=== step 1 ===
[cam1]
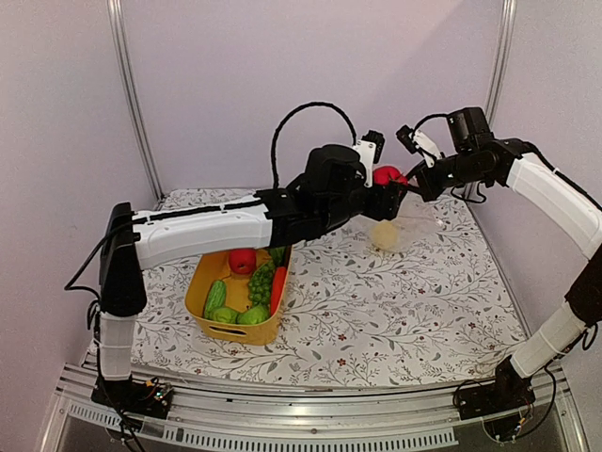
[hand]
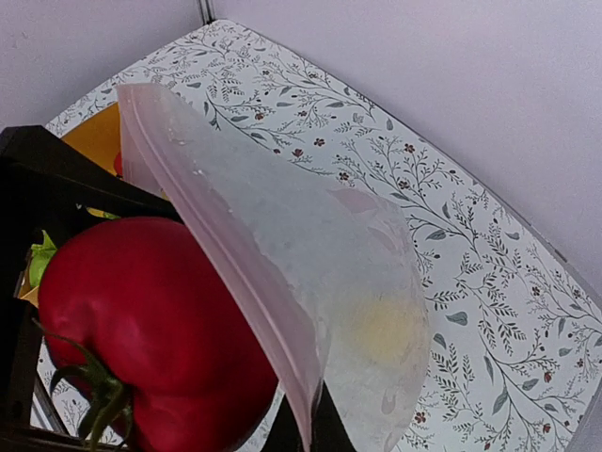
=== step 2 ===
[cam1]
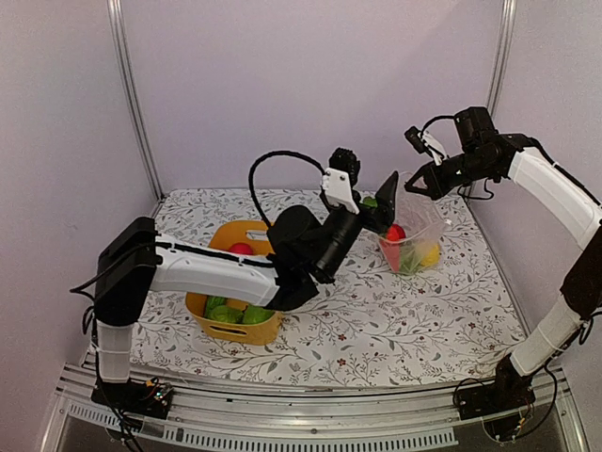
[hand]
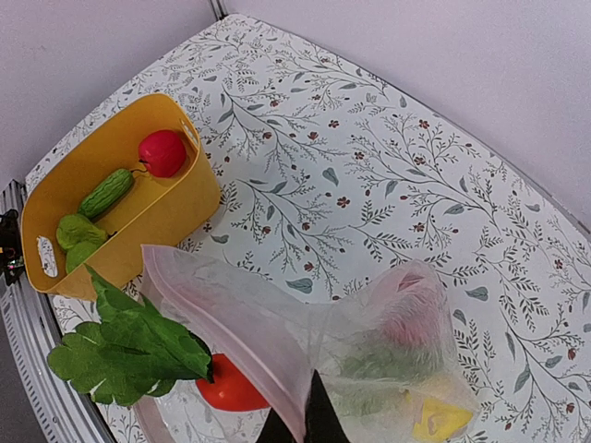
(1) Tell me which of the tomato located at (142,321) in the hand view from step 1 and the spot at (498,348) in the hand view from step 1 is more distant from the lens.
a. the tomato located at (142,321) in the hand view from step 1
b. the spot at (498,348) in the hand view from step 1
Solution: b
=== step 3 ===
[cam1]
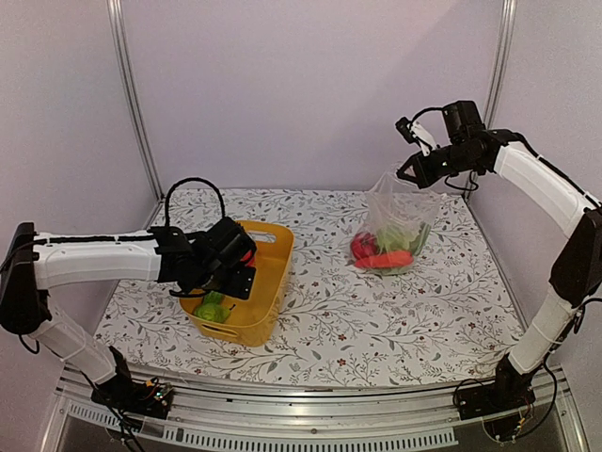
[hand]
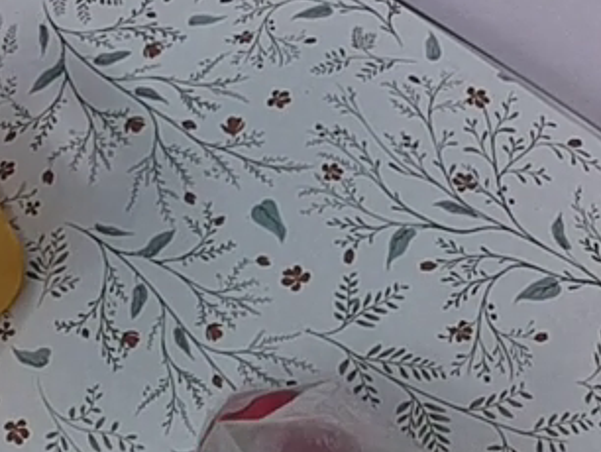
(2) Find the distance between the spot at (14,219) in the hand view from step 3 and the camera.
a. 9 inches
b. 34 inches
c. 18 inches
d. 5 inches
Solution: c
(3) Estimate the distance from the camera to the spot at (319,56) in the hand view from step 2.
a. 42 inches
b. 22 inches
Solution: b
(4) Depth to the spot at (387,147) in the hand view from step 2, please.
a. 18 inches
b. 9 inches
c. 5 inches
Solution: a
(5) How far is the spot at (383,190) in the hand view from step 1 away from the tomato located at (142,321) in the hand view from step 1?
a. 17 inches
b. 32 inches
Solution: a
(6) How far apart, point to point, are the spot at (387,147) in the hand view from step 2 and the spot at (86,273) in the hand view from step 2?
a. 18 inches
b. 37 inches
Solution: a
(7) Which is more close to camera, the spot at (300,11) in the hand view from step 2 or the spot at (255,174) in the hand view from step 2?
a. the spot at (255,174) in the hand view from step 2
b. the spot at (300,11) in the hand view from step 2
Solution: a
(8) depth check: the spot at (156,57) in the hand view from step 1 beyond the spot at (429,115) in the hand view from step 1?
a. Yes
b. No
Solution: a
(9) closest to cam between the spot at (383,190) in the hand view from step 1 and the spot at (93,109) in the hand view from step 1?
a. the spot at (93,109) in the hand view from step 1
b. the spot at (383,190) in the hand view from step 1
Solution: b
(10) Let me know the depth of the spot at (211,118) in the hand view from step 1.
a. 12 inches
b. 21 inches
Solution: b
